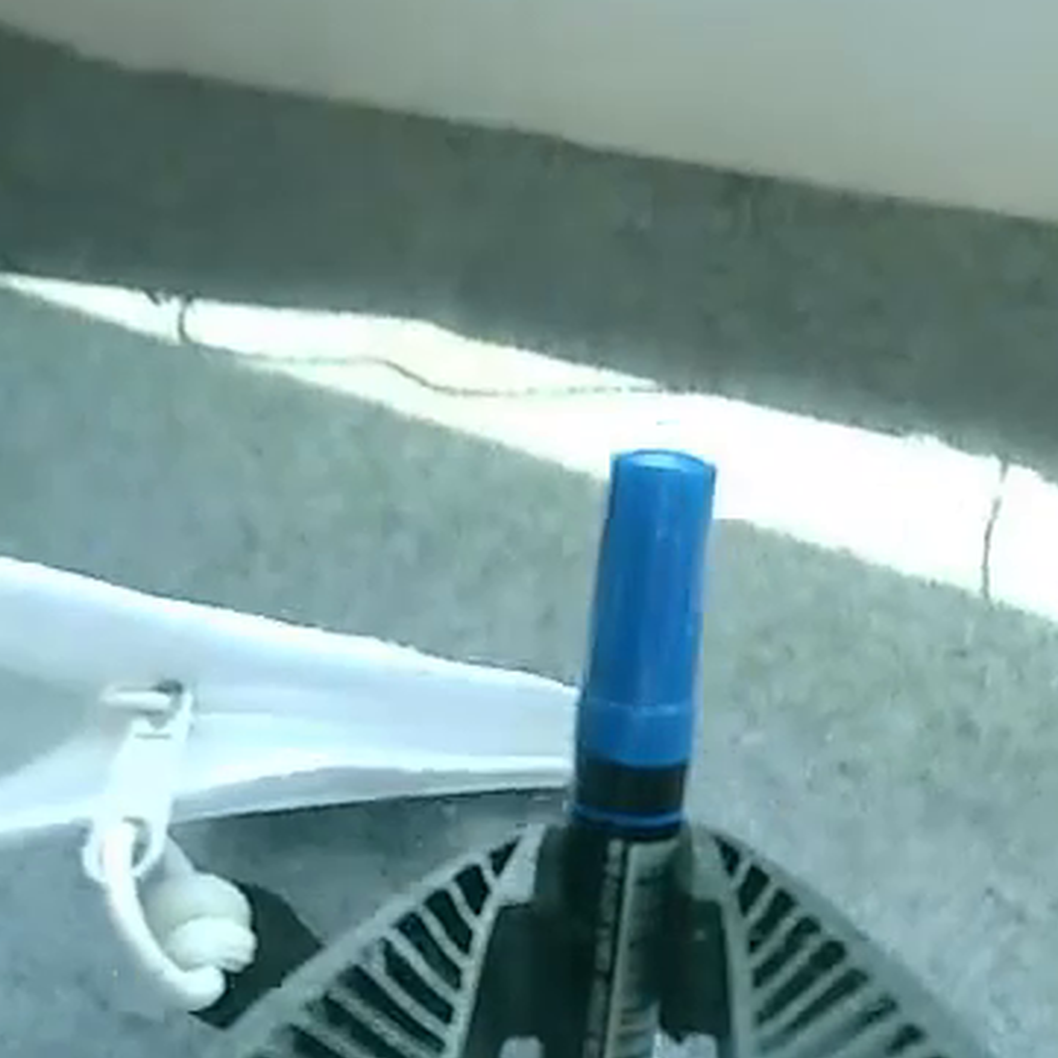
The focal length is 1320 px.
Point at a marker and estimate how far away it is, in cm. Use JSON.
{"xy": [643, 643], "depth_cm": 12.2}
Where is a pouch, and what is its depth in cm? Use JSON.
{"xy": [42, 704], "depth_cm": 19.8}
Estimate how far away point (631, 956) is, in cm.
12.5
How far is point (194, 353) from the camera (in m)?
0.478
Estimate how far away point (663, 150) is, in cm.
51.0
